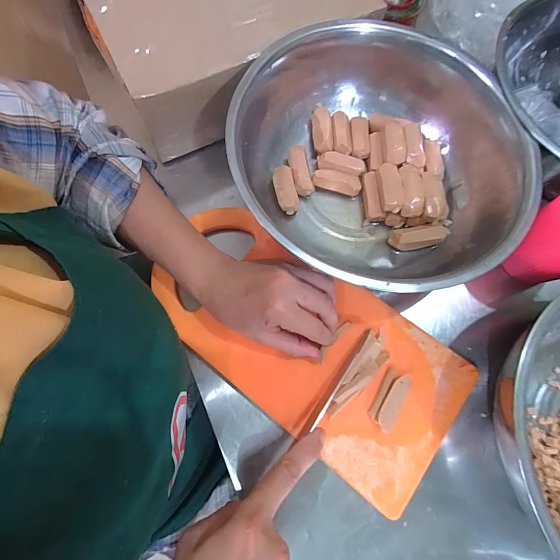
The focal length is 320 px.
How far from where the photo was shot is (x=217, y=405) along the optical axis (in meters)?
0.28

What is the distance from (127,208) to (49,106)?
0.09m

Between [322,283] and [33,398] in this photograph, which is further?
[322,283]

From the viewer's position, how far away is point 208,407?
11.12 inches

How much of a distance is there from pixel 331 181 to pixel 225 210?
11.2 cm

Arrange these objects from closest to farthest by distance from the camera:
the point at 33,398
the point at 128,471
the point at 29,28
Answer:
the point at 33,398 < the point at 128,471 < the point at 29,28

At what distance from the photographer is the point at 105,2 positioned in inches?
10.07

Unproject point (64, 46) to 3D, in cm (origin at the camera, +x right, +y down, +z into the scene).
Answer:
(-41.9, -45.2, 59.0)

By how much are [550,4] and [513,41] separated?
0.04 m

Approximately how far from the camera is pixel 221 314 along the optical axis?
258mm

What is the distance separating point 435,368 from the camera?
0.950 feet

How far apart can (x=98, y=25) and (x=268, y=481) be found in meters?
0.37

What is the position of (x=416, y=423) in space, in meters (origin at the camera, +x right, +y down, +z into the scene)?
(0.114, 0.120, 0.275)

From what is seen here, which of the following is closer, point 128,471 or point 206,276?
point 128,471

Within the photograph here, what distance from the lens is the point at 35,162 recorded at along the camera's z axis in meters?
0.23

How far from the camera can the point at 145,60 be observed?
26.7 cm

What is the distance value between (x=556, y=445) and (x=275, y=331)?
25.4 centimetres

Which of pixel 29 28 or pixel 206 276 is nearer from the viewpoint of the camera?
pixel 206 276

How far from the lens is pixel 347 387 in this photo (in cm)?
27.5

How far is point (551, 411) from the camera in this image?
0.962 ft

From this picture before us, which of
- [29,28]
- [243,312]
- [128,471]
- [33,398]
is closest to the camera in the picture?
[33,398]

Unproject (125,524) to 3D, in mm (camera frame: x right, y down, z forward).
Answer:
(-85, 134, 174)

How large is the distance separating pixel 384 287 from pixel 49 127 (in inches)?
10.65
